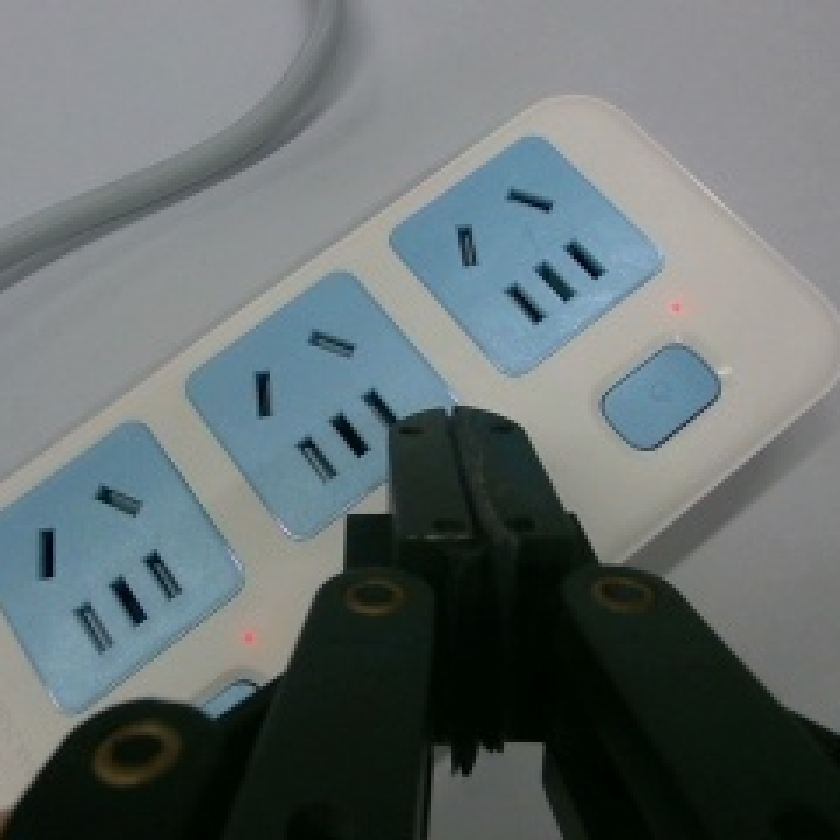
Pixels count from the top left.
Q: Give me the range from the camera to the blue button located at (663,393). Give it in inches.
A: Around 4.7 in.
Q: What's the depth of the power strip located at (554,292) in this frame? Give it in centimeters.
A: Around 12.5 cm.
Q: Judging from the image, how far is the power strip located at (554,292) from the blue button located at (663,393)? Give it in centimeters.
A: Around 2.4 cm.
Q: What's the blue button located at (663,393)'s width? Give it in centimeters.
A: Around 1.1 cm.
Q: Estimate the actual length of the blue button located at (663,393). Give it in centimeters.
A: Around 1.8 cm.
